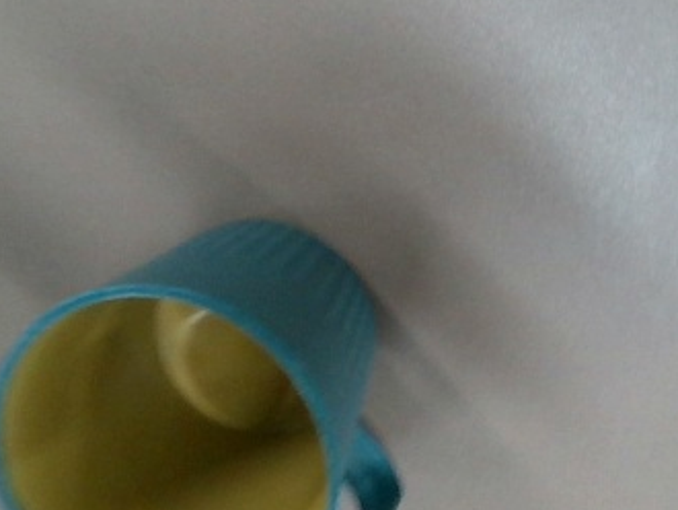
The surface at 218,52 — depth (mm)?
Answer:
250 mm or so.
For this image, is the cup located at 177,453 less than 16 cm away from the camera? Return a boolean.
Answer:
False
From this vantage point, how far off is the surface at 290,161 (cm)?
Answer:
Approximately 25.3 cm.
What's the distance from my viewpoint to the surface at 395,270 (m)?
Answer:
0.254 m or so.
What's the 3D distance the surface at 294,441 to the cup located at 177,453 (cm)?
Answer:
roughly 3.8 cm
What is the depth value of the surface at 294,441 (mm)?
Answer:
Looks like 257 mm.
